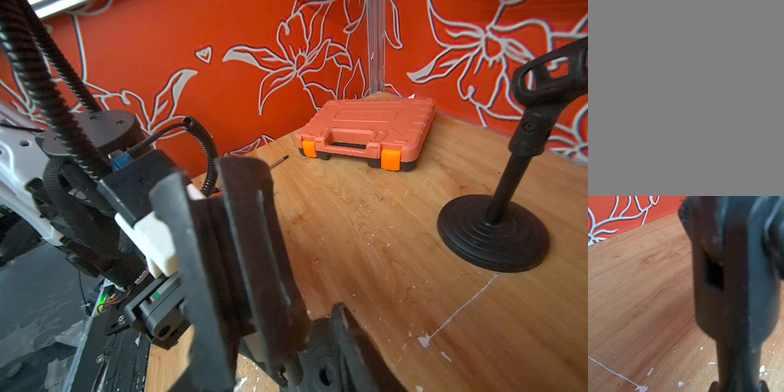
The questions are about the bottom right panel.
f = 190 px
| the point at (641, 261) range from camera (mm) | 456 |
| the point at (634, 243) range from camera (mm) | 518 |
| the point at (779, 346) range from camera (mm) | 257 |
